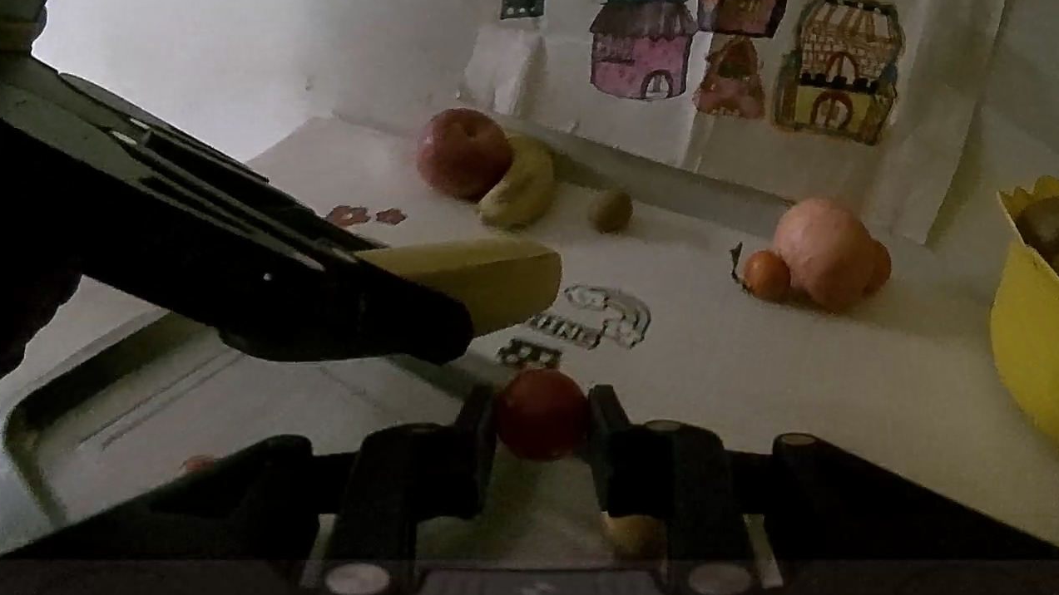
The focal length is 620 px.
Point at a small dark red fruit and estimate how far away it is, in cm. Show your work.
Location: (540, 409)
Edges: (541, 369), (541, 459)
Apparent span = 459 - 369 = 90 px
True span ≈ 2.2 cm
Distance from the camera = focal length × true span / apparent span = 620 × 2.2 / 90 = 15.2 cm
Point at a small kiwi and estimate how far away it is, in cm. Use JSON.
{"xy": [1048, 225], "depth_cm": 25.2}
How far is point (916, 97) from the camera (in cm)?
34.1
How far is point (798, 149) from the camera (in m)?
0.39
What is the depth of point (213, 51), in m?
0.64
